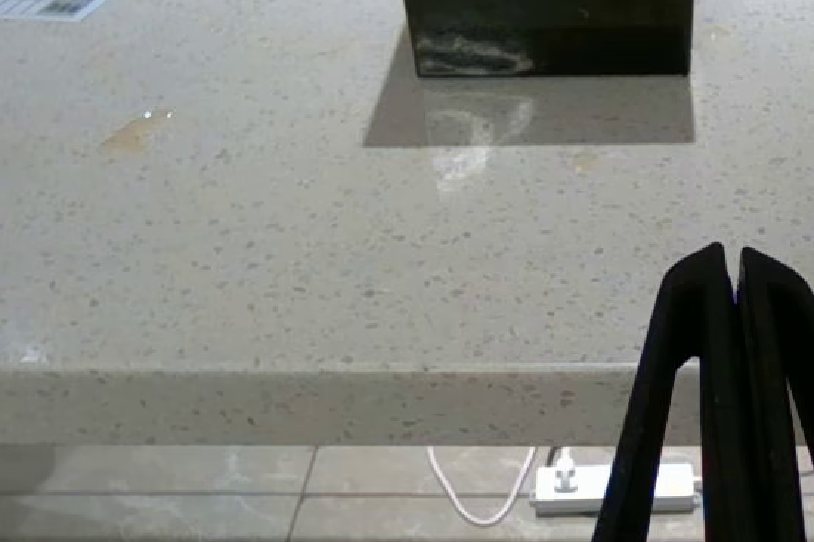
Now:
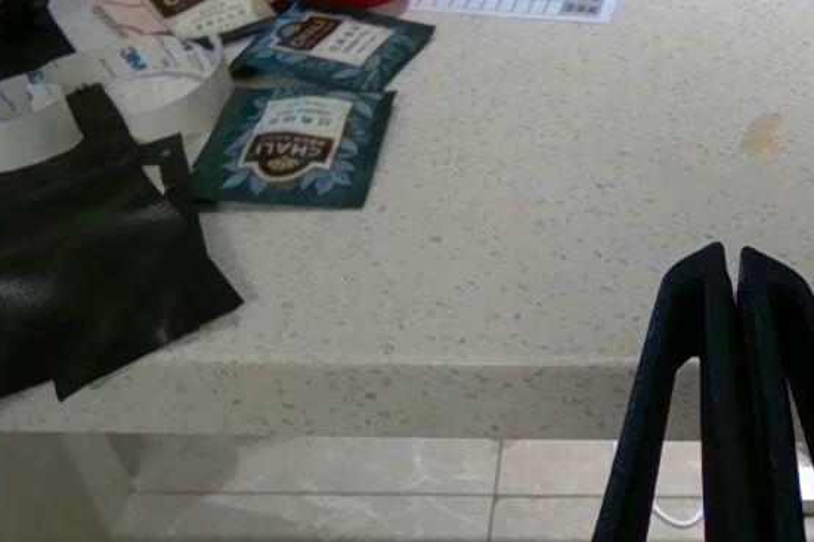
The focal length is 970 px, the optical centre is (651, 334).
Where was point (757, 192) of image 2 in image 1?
[76, 192]
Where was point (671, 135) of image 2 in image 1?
[39, 134]
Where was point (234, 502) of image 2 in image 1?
[42, 503]
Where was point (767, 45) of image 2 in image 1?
[222, 41]
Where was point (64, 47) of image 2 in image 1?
out of view
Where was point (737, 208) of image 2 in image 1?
[41, 209]
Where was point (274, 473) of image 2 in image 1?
[87, 474]
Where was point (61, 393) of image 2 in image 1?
out of view
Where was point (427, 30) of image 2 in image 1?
out of view
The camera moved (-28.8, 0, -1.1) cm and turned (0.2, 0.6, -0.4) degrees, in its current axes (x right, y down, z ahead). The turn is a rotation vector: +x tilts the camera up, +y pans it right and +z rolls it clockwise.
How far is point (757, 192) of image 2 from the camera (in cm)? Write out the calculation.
Same point in image 1: (76, 192)
Lens distortion: small
Corrected for the turn = (76, 192) rotated by (-0.2, -0.6, 0.4) degrees = (63, 191)
Parallax in x = 63 - 757 = -694 px
Pixels from centre = 63 - 651 = -588 px
Depth = (focal length * move right - pixels from centre * move ahead) / parallax = (970 * (-28.8) - (-588) * (-1.1)) / (-694) = (-27936 - 646.8) / (-694) = -28582.8 / (-694) = 41.2 cm
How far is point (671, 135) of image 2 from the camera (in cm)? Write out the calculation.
Same point in image 1: (39, 134)
Lens distortion: small
Corrected for the turn = (39, 134) rotated by (-0.2, -0.6, 0.4) degrees = (27, 132)
Parallax in x = 27 - 671 = -644 px
Pixels from centre = 27 - 651 = -624 px
Depth = (focal length * move right - pixels from centre * move ahead) / parallax = (970 * (-28.8) - (-624) * (-1.1)) / (-644) = (-27936 - 686.4) / (-644) = -28622.4 / (-644) = 44.4 cm
